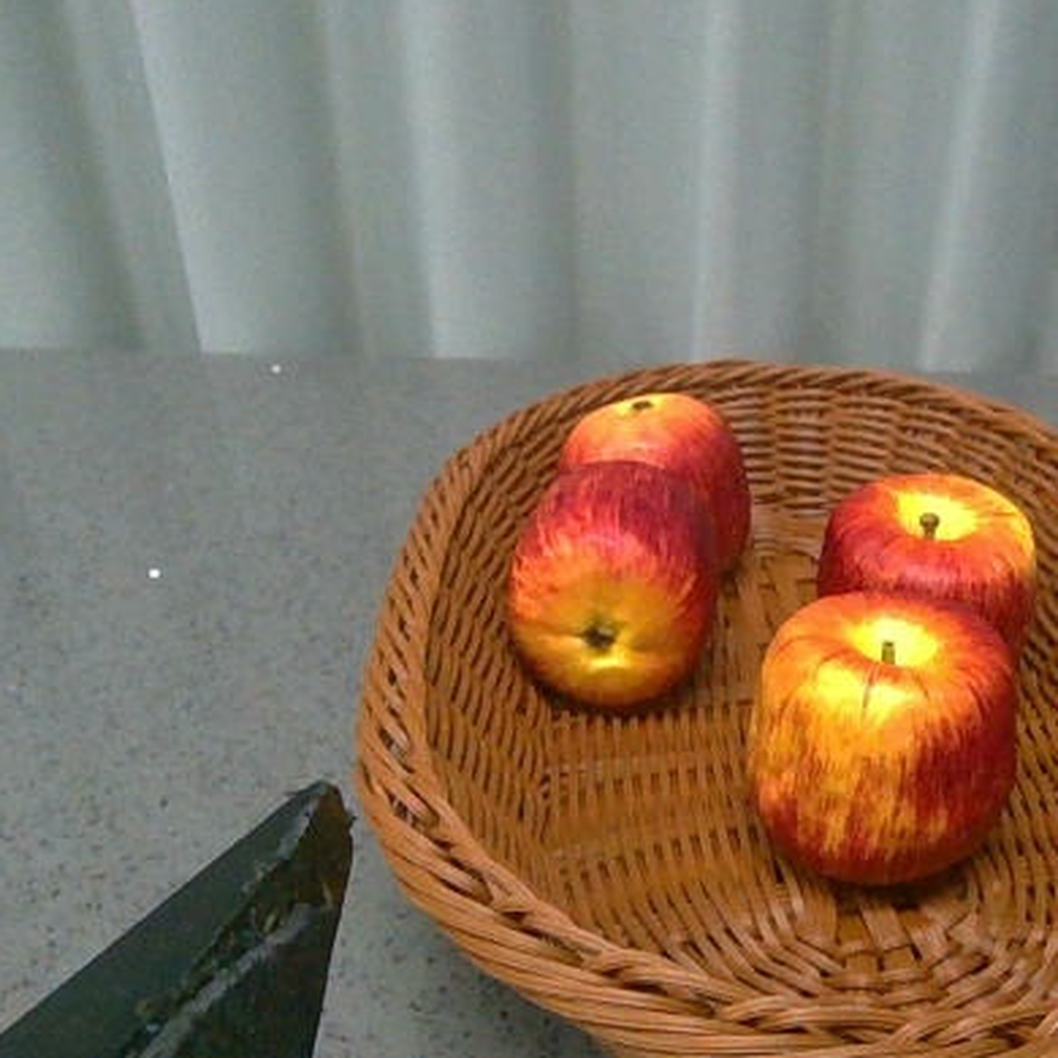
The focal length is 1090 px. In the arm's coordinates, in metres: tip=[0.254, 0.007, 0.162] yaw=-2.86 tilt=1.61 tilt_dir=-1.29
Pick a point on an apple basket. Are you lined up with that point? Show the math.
Apple basket: at (633, 910)
Going straight down, the gripper lands: below the picture
Offset right in the picture ≈ -0.019 m
Offset up in the picture ≈ 0.117 m
Picture right, in the arm's axes = (cos(yaw), sin(yaw)) = (cos(-2.86), sin(-2.86)) = (-0.961, -0.278)
Picture up, in the arm's axes = (-sin(yaw), cos(yaw)) = (0.278, -0.961)
Move = offset right * picture right + offset up * picture up = -0.019 * (-0.961, -0.278) + 0.117 * (0.278, -0.961) = (0.051, -0.107) m
New position = tip + move = (0.254, 0.007) + (0.051, -0.107) = (0.305, -0.100) m
Length of the move = sqrt(0.051^2 + (-0.107)^2) = 0.119 m
Lined up (within 0.02 m)? 0.119 >= 0.02, so no
